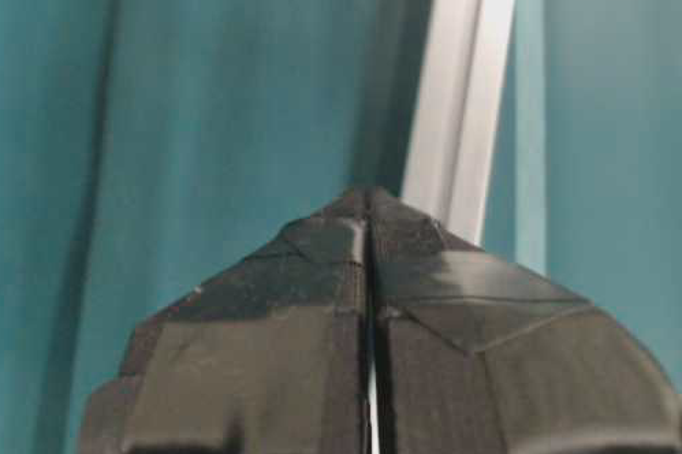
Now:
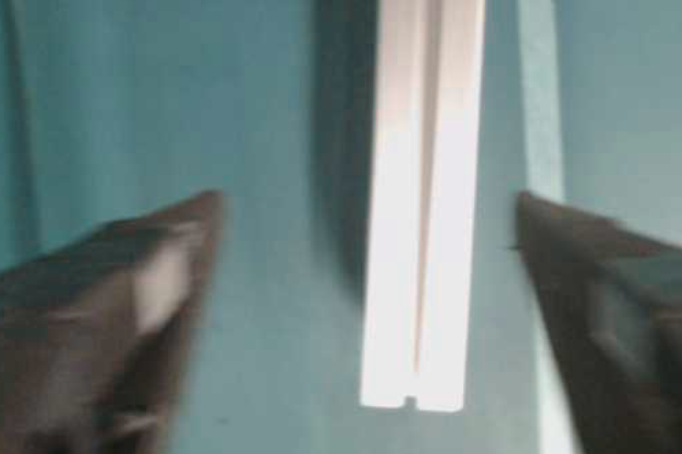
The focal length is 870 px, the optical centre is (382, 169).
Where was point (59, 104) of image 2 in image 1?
[126, 227]
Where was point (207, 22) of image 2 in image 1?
[263, 175]
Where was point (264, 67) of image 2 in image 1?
[304, 216]
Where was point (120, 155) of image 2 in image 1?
[168, 276]
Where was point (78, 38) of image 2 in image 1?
[154, 176]
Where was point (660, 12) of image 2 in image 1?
[634, 208]
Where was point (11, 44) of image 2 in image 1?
[98, 174]
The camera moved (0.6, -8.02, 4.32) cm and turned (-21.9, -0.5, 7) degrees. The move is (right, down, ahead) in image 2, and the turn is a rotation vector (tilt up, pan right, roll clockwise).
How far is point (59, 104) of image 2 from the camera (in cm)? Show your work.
In image 1: (126, 227)
Lens distortion: small
Corrected for the turn = (126, 227) rotated by (21.9, 0.5, -7) degrees = (112, -81)
Shift in y = -81 - 104 = -185 px
Pixels from centre = -81 - 169 = -250 px
Depth = (focal length * move down - pixels from centre * move ahead) / shift = (870 * (-8.02) - (-250) * 4.32) / (-185) = (-6977.4 - (-1080)) / (-185) = -5897.4 / (-185) = 31.9 cm
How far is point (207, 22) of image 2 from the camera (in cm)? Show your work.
In image 1: (263, 175)
Lens distortion: small
Corrected for the turn = (263, 175) rotated by (21.9, 0.5, -7) degrees = (243, -157)
Shift in y = -157 - 22 = -179 px
Pixels from centre = -157 - 169 = -326 px
Depth = (focal length * move down - pixels from centre * move ahead) / shift = (870 * (-8.02) - (-326) * 4.32) / (-179) = (-6977.4 - (-1408.32)) / (-179) = -5569.08 / (-179) = 31.1 cm
